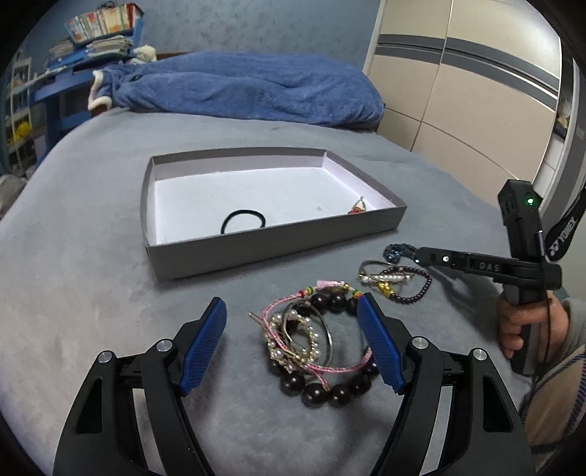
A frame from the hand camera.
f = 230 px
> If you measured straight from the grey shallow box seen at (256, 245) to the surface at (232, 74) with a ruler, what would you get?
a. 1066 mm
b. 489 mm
a
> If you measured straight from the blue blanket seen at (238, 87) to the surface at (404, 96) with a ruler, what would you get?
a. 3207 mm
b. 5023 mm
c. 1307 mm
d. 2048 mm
c
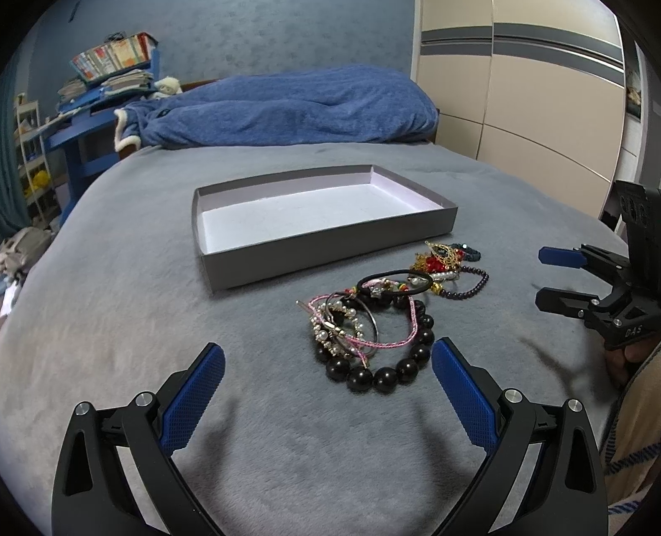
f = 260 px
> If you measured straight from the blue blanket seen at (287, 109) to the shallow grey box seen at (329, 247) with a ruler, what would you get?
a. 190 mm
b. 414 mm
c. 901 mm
c
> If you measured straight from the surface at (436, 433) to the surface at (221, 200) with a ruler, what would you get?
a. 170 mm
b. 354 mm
b
